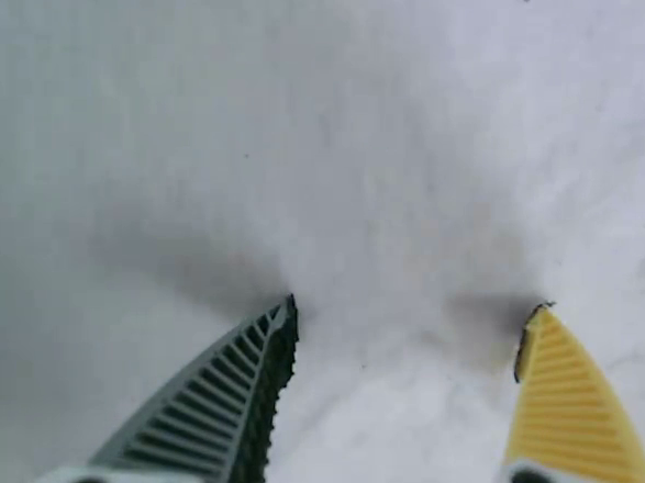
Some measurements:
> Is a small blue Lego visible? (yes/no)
no
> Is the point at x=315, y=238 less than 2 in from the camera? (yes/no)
no
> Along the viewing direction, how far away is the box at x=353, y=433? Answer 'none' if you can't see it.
none
